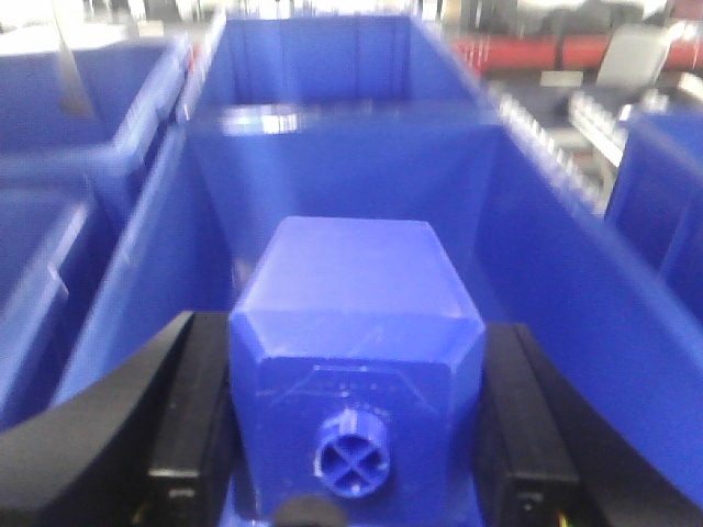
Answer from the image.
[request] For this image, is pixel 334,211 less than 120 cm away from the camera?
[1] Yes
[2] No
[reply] [1] Yes
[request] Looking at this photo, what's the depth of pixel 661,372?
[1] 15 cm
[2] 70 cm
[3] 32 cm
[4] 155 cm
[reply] [3] 32 cm
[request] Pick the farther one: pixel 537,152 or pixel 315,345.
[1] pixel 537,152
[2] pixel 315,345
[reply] [1] pixel 537,152
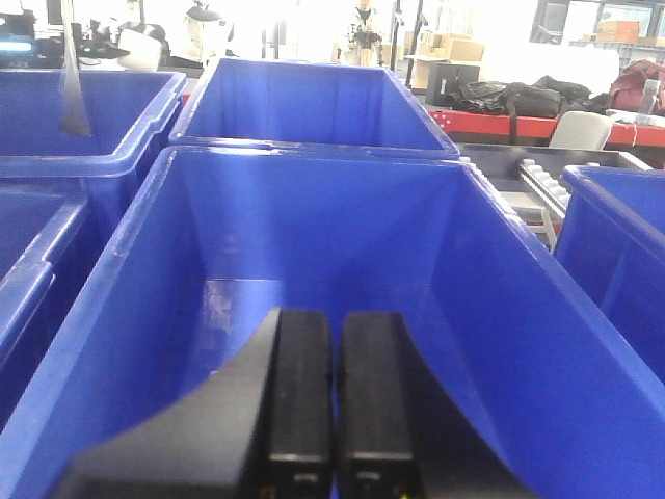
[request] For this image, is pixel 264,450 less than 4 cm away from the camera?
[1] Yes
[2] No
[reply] [2] No
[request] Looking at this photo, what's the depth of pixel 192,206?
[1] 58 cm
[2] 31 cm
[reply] [1] 58 cm
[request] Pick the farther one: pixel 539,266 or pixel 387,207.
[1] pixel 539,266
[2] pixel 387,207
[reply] [2] pixel 387,207
